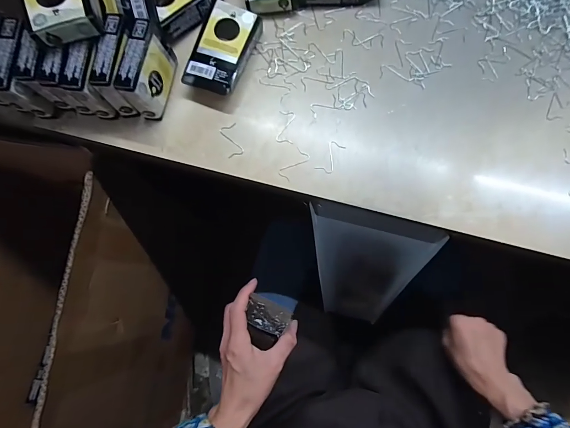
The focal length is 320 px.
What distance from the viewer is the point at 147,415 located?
1.934 ft

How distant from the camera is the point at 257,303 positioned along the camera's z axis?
0.378m

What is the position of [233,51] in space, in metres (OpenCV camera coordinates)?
(-0.050, -0.167, 0.347)

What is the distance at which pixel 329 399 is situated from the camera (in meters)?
0.444

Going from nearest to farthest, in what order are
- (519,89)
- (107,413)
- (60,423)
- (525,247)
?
(525,247)
(519,89)
(60,423)
(107,413)

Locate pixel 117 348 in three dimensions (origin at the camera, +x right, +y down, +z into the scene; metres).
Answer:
(-0.241, 0.198, 0.481)

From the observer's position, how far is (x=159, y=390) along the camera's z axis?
0.629 meters

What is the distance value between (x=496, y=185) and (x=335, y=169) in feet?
0.547

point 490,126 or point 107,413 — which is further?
point 107,413

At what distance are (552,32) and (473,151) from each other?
0.559 ft

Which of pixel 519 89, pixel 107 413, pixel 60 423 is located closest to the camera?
pixel 519 89

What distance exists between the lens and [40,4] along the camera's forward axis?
1.012 ft

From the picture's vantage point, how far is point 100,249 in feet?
1.411

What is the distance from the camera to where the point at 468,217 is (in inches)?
11.95

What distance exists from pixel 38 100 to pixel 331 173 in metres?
0.301

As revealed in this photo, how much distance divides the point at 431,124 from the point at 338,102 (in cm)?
10.3

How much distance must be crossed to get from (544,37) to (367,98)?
0.695ft

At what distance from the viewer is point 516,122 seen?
0.325m

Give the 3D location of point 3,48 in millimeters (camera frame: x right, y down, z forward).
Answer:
(-254, -150, 329)

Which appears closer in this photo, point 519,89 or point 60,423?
point 519,89

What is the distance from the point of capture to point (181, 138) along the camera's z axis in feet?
1.172

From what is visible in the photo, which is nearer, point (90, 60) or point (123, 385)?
point (90, 60)

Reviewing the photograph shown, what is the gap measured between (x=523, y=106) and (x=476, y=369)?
1.038 ft
